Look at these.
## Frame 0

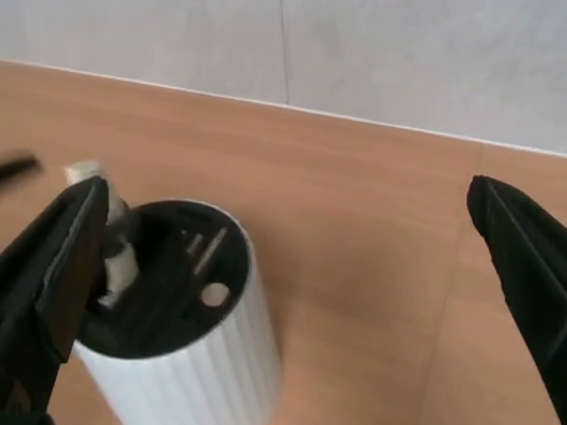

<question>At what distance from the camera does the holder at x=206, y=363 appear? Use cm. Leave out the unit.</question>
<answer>33.7</answer>
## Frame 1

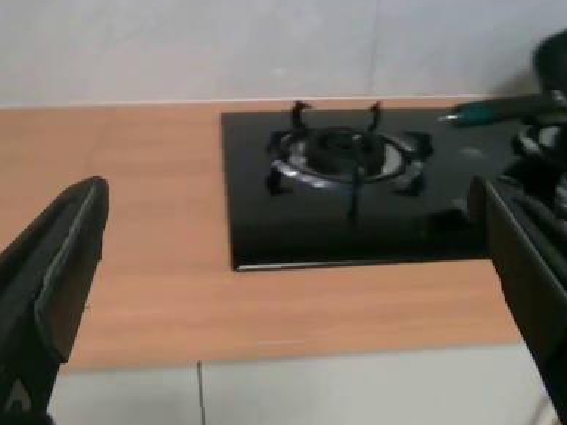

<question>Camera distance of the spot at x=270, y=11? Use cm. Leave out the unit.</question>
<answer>79.1</answer>
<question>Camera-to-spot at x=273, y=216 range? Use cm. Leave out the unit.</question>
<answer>52.4</answer>
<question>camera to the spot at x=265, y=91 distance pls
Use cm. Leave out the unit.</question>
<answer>86.9</answer>
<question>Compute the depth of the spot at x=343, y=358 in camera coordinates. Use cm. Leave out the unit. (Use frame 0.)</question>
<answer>47.7</answer>
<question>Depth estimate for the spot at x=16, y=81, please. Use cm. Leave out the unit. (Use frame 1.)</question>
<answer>79.1</answer>
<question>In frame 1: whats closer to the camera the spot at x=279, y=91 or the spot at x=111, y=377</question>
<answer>spot at x=111, y=377</answer>
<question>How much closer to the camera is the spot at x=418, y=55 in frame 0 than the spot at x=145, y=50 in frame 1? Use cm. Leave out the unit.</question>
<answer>16.4</answer>
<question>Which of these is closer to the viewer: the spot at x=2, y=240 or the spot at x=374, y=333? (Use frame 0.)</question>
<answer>spot at x=374, y=333</answer>
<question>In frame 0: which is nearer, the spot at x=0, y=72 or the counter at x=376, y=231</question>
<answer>counter at x=376, y=231</answer>
